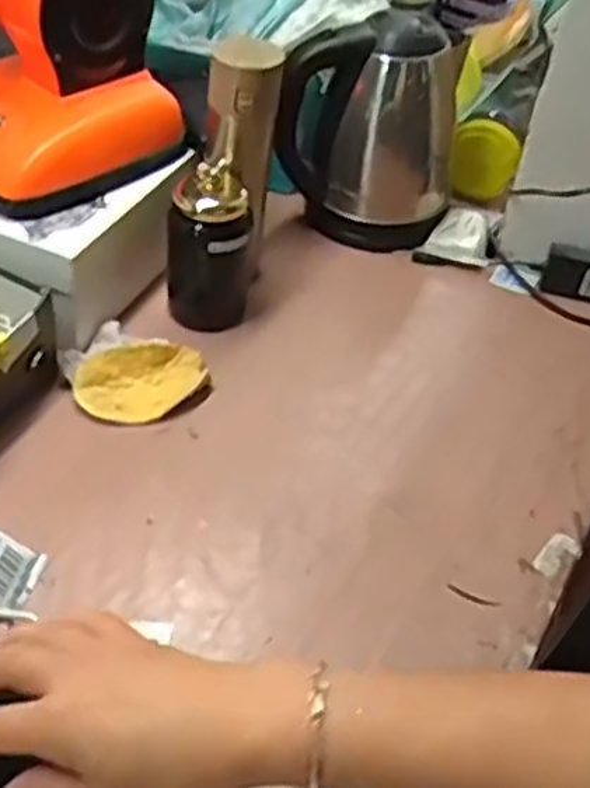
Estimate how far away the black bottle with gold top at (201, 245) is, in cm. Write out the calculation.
Edges: (195, 166), (195, 330)
Real size ≈ 15.3 cm
Apparent size = 330 - 166 = 164 px
Focal length ≈ 910 px
Distance from the camera = focal length × real size / apparent size = 910 × 15.3 / 164 = 84.9 cm
